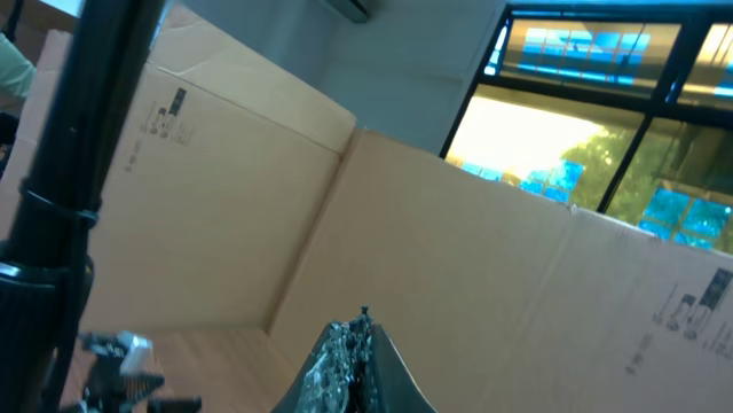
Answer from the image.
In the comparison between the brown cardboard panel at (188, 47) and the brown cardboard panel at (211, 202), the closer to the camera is the brown cardboard panel at (188, 47).
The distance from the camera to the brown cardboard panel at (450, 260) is 90cm.
